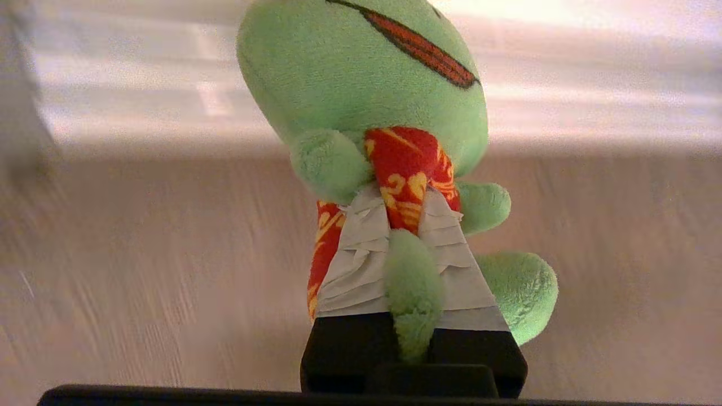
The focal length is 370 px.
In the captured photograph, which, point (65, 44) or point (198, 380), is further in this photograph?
point (198, 380)

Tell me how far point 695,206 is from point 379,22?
2.237 feet

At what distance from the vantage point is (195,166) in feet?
1.05

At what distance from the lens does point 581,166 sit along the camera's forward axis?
0.47 m

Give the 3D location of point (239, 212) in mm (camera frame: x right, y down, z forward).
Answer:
(-114, 4, 342)

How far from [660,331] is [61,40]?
850 millimetres

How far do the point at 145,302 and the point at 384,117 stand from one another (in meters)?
0.30

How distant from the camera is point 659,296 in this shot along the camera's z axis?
23.24 inches

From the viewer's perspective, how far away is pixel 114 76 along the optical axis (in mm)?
237

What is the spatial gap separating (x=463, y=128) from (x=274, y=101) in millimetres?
78

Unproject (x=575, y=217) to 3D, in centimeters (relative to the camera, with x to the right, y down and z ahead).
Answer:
(28.7, 1.4, 48.9)

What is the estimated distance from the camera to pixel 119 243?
0.31 metres

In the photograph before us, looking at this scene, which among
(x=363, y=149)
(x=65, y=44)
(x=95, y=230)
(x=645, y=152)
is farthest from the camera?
(x=645, y=152)

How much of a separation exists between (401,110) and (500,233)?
13.99 inches

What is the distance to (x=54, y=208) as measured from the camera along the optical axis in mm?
290

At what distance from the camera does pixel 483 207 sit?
0.16 m

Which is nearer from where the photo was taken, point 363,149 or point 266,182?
point 363,149

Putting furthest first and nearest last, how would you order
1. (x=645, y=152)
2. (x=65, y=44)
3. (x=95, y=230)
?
(x=645, y=152)
(x=95, y=230)
(x=65, y=44)

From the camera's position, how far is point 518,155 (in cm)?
43.4

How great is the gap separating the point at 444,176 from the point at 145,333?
32.9 cm

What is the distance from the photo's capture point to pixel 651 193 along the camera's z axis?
528 mm

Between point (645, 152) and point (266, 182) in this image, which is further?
point (645, 152)

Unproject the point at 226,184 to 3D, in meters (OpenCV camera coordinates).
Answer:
(-0.123, -0.021, 0.333)
